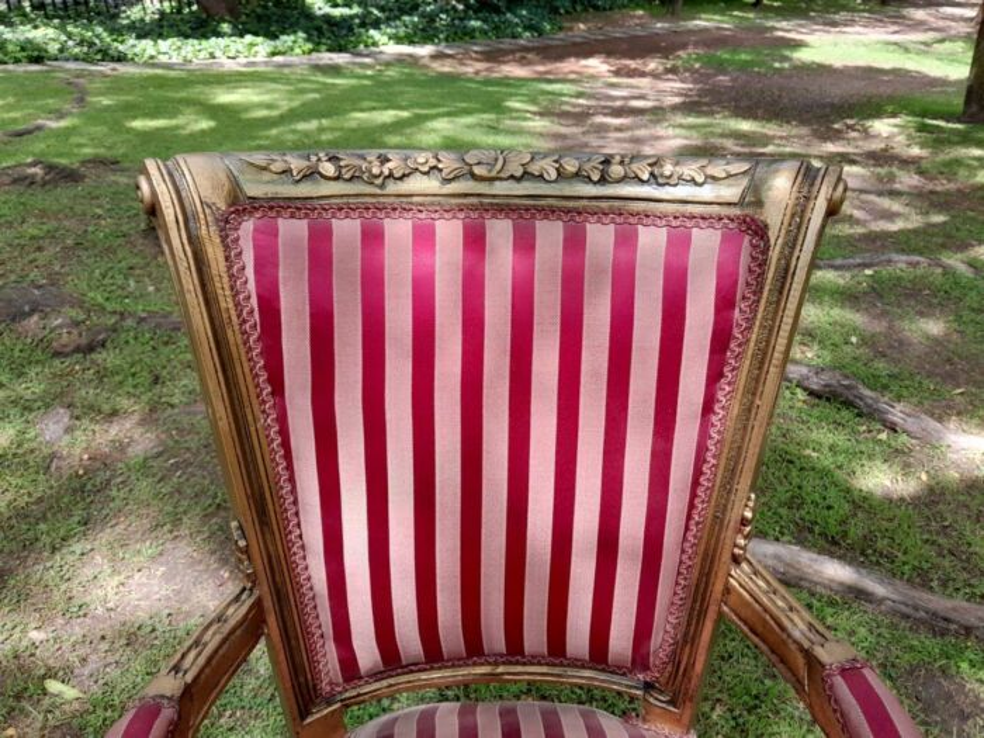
the armchair real width: 59.5 centimetres
distance from the tree root at pixel x=866, y=586 to the armchair at pixel x=496, y=432: 84.7 centimetres
estimated depth of the armchair: 84.0 centimetres
the tree root at pixel x=866, y=586 depth from viewpoint: 148.7 centimetres
